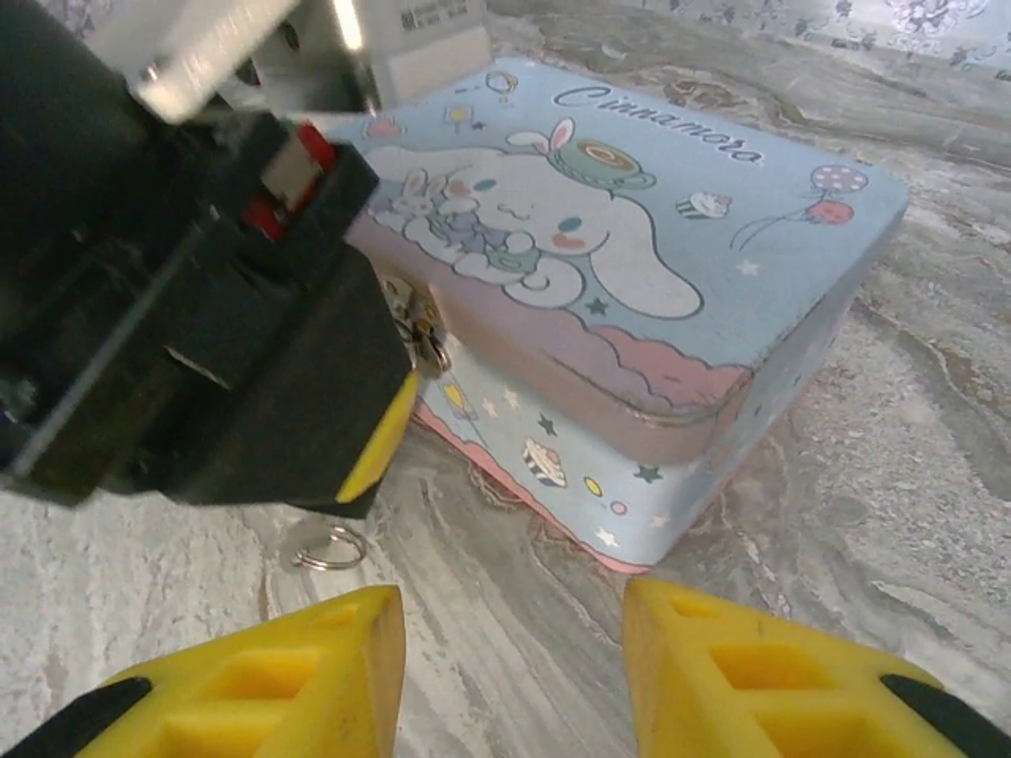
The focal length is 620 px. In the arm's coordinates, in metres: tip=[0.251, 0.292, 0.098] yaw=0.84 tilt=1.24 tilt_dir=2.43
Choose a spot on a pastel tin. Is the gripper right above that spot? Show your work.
Pastel tin: pixel (640, 264)
Spot straight below the gripper: below the picture
Gap right in the picture ≈ 0.034 m
Gap up in the picture ≈ 0.094 m
Picture right, in the arm's axes = (cos(yaw), sin(yaw)) = (cos(0.84), sin(0.84)) = (0.667, 0.745)
Picture up, in the arm's axes = (-sin(yaw), cos(yaw)) = (-0.745, 0.667)
Move = gap right * picture right + gap up * picture up = 0.034 * (0.667, 0.745) + 0.094 * (-0.745, 0.667) = (-0.047, 0.088) m
Goal = tip + move = (0.251, 0.292) + (-0.047, 0.088) = (0.204, 0.380) m
Length of the move = sqrt((-0.047)^2 + 0.088^2) = 0.100 m
Lined up (within 0.02 m)? 0.100 >= 0.02, so no
